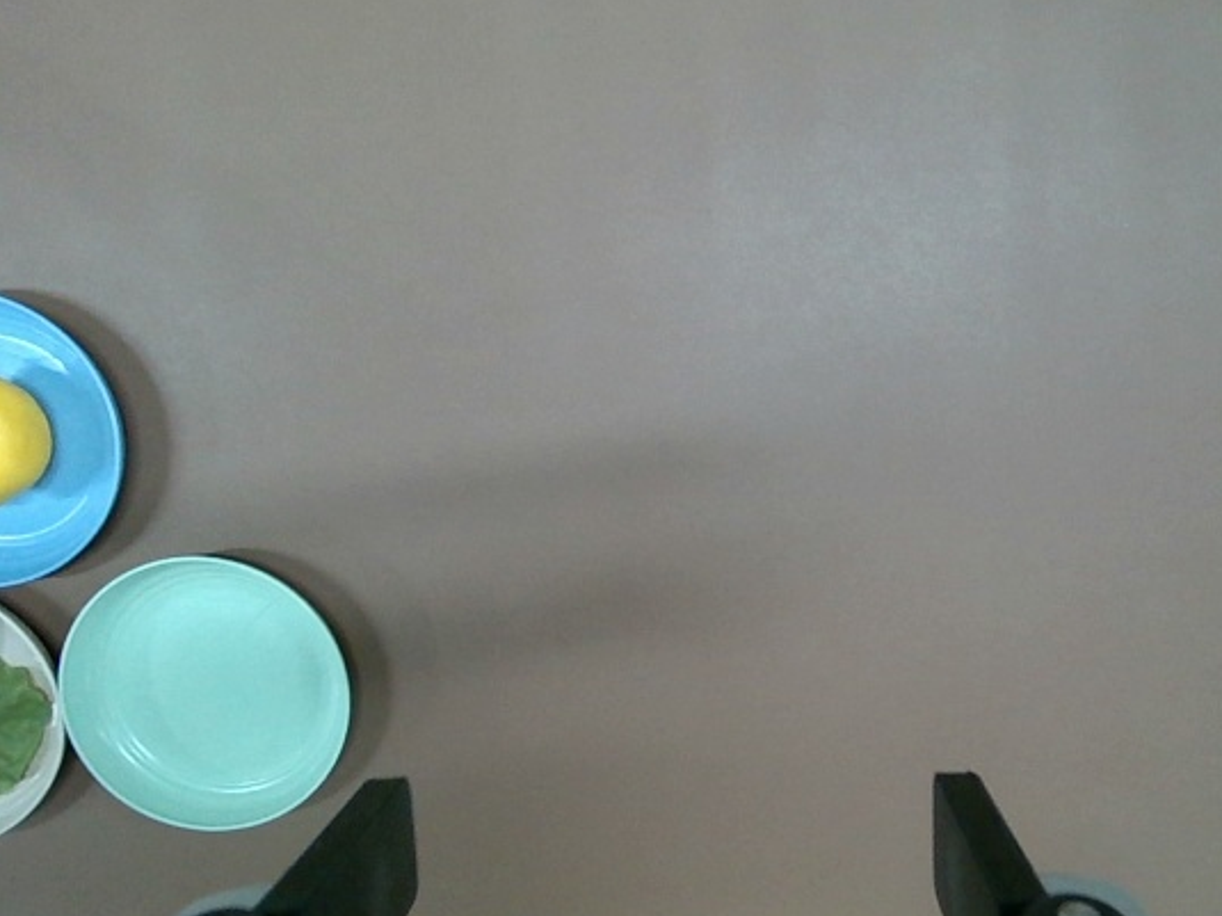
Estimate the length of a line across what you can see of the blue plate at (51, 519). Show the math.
Real span ≈ 15.7 cm
Opposite edges: (60, 330), (60, 567)
Span in pixels = 567 − 330 = 237 px
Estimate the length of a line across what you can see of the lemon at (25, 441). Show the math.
Real span ≈ 6.3 cm
Opposite edges: (25, 391), (25, 489)
Span in pixels = 489 − 391 = 98 px
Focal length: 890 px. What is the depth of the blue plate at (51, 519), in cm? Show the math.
Depth = focal length × real span / span in pixels = 890 × 15.7 / 237 = 59.0 cm
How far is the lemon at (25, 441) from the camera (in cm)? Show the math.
Depth = focal length × real span / span in pixels = 890 × 6.3 / 98 = 57.2 cm
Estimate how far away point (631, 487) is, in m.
0.600
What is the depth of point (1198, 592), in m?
0.612
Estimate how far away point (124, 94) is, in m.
0.563
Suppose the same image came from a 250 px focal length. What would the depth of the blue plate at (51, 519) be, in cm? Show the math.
Depth = focal length × real span / span in pixels = 250 × 15.7 / 237 = 16.6 cm
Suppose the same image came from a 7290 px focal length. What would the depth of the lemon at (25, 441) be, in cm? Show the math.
Depth = focal length × real span / span in pixels = 7290 × 6.3 / 98 = 468.6 cm
